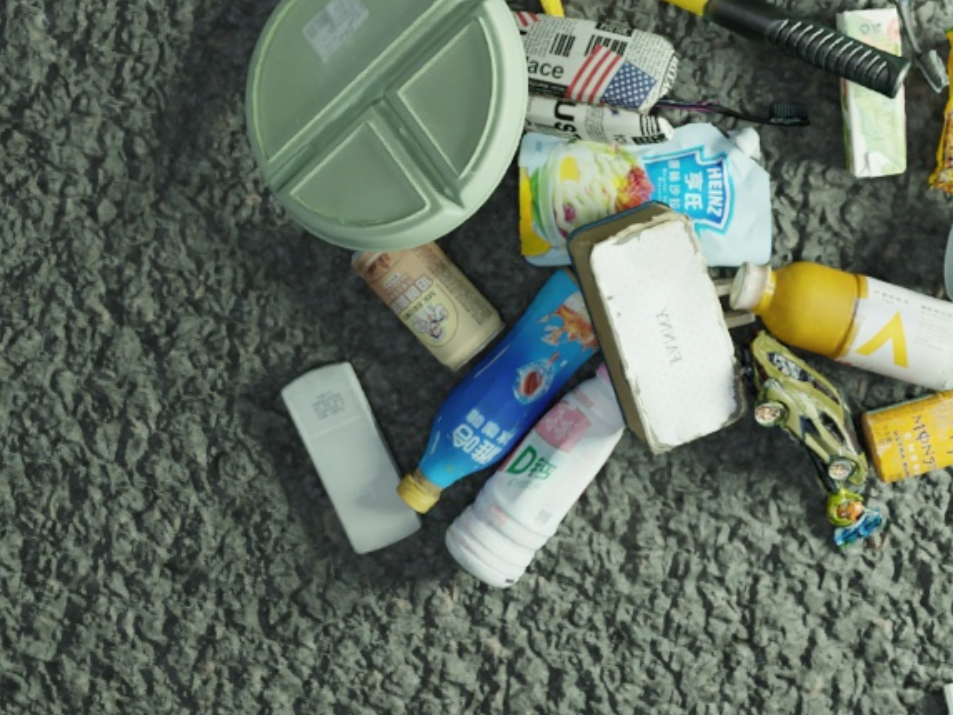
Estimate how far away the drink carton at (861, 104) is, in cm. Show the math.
Opposite edges: (868, 9), (878, 177)
Physical size ≈ 12.7 cm
Apparent size = √((878 - 868)² + (177 - 9)²) = 168 px
Focal length ≈ 1530 px
Distance from the camera = focal length · physical size / apparent size = 1530 · 12.7 / 168 = 115.7 cm
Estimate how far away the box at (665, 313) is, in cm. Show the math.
Opposite edges: (617, 213), (692, 441)
Physical size ≈ 17.5 cm
Apparent size = √((692 - 617)² + (441 - 213)²) = 240 px
Distance from the camera = focal length · physical size / apparent size = 1530 · 17.5 / 240 = 111.6 cm
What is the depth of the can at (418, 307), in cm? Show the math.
Opposite edges: (358, 252), (463, 367)
Physical size ≈ 11.8 cm
Apparent size = √((463 - 358)² + (367 - 252)²) = 156 px
Distance from the camera = focal length · physical size / apparent size = 1530 · 11.8 / 156 = 115.7 cm
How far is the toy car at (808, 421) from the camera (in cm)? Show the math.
Opposite edges: (750, 363), (868, 469)
Physical size ≈ 12.0 cm
Apparent size = √((868 - 750)² + (469 - 363)²) = 159 px
Distance from the camera = focal length · physical size / apparent size = 1530 · 12.0 / 159 = 115.5 cm
